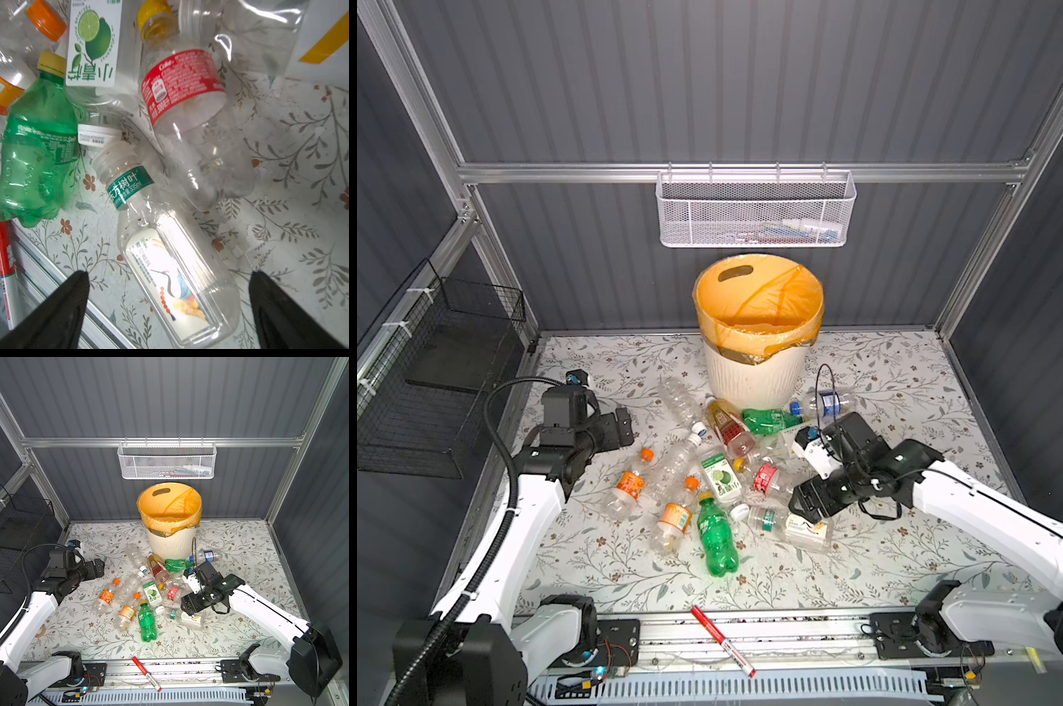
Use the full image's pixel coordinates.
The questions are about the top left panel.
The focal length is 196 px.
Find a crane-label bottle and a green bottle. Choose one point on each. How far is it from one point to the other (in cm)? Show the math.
Crane-label bottle: at (172, 272), depth ≈ 14.0 cm
Green bottle: at (33, 163), depth ≈ 18.1 cm
Gap across the image ≈ 14.8 cm
Depth gap = 18.1 − 14.0 = 4.1 cm
Total distance = √(gap across the image² + depth gap²) = √(14.8² + 4.1²) = 15.4 cm
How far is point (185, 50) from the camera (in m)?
0.131
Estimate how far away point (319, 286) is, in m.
0.167
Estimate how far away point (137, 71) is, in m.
0.181
